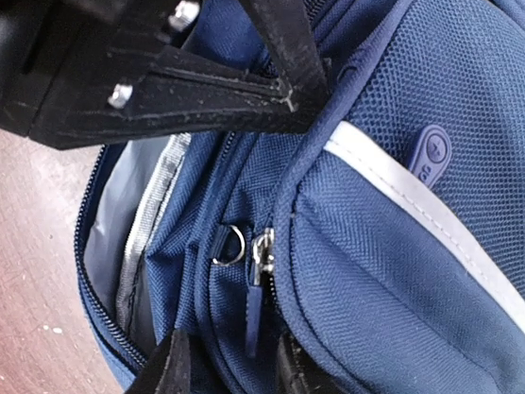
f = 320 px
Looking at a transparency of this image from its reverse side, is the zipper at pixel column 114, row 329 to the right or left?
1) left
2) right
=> 2
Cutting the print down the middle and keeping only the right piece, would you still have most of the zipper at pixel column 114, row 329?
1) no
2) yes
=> 1
